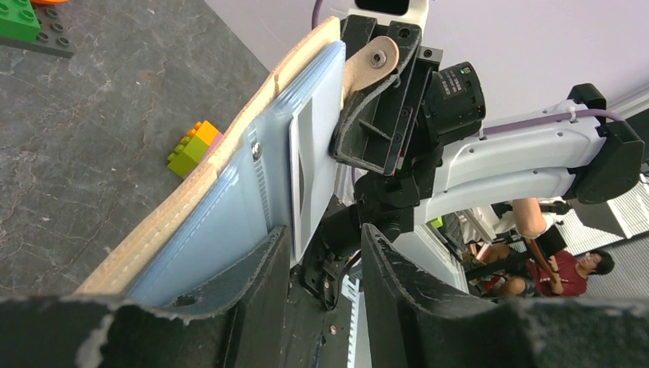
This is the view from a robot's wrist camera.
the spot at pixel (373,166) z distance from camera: 220 millimeters
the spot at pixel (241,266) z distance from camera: 97 millimeters
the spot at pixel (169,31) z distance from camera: 473 millimeters
